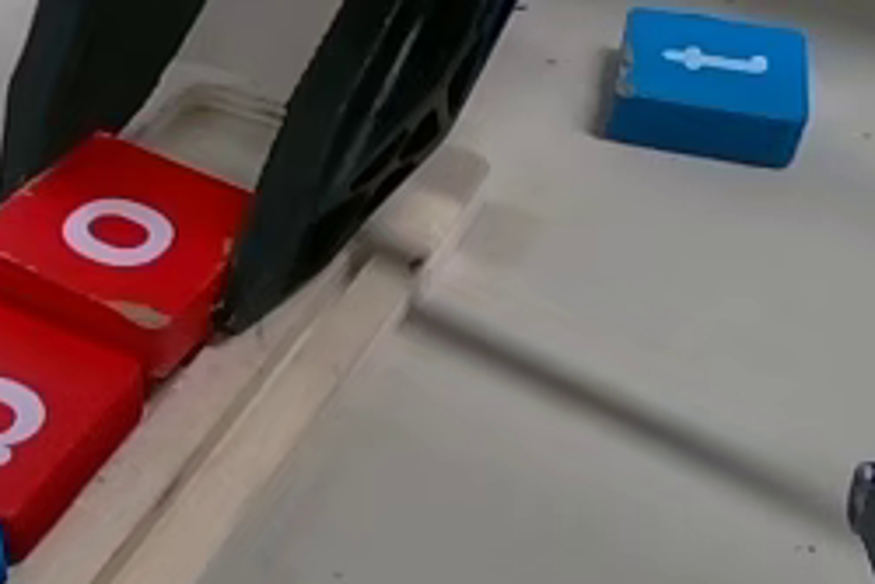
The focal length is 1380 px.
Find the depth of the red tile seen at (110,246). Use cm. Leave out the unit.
18.2

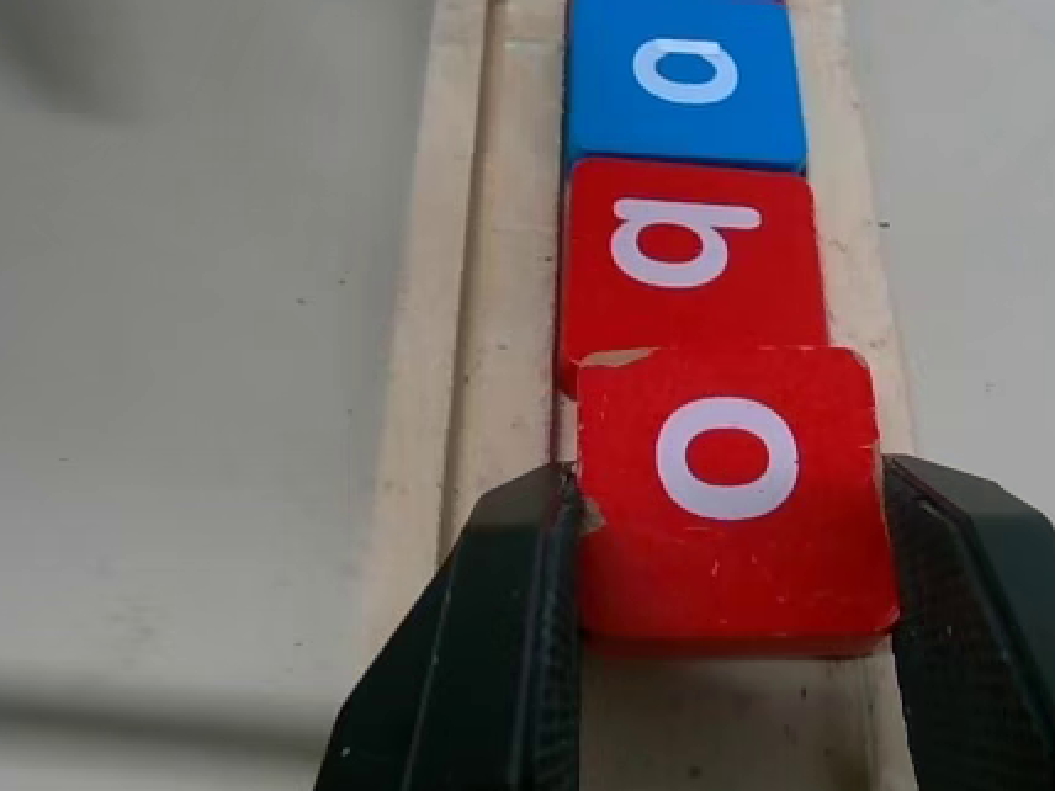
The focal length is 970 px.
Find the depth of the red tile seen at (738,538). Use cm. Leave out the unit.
9.1

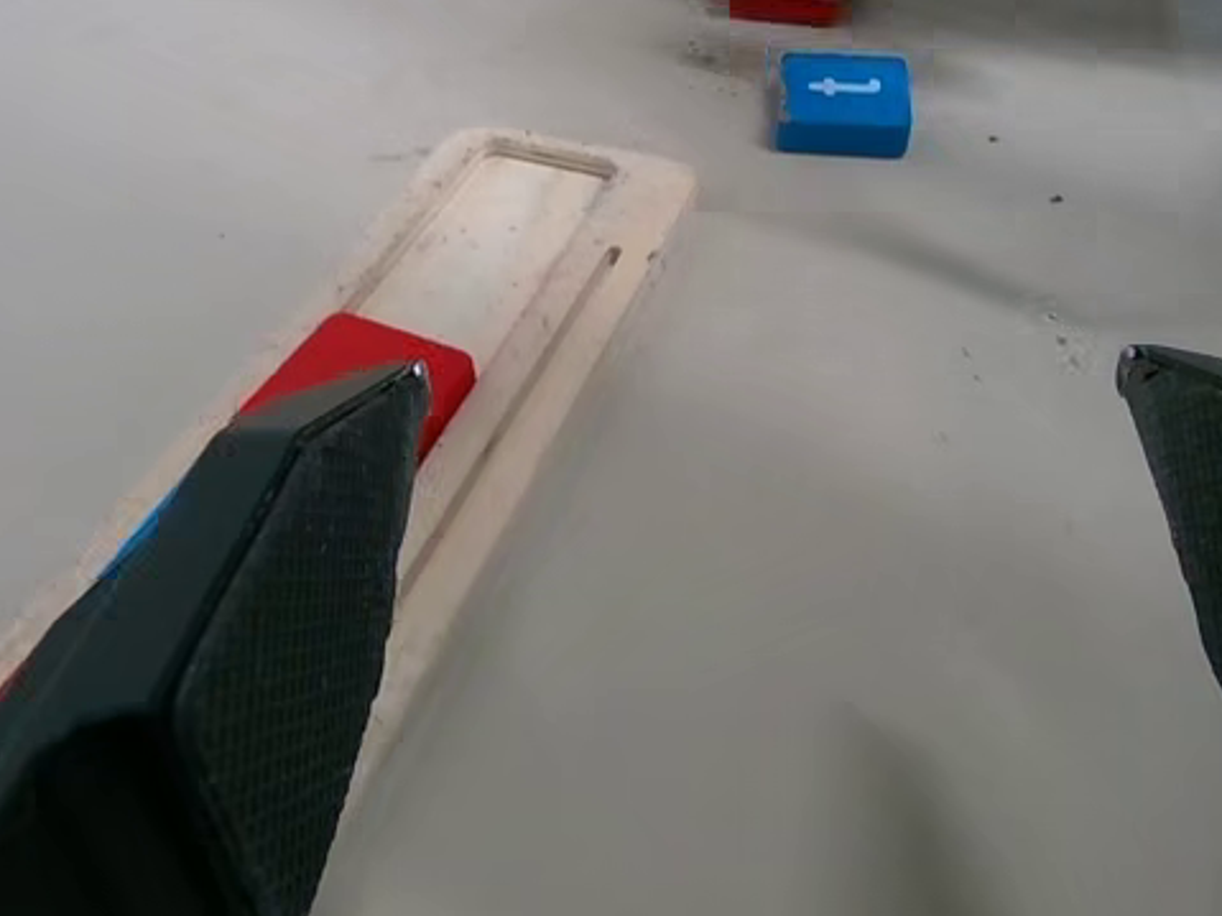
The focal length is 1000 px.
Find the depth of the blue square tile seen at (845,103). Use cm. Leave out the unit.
23.8

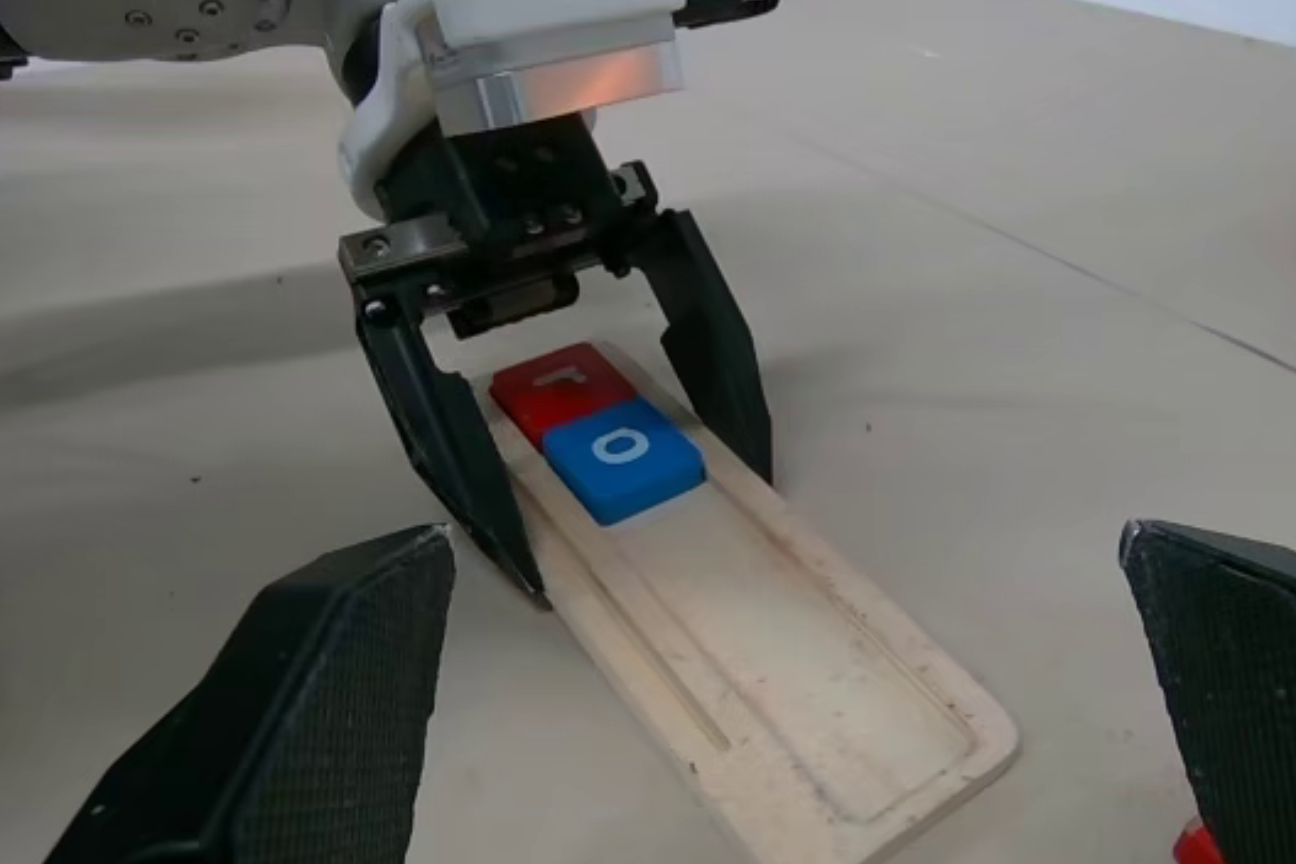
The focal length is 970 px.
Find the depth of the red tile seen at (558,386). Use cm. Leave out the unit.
27.7

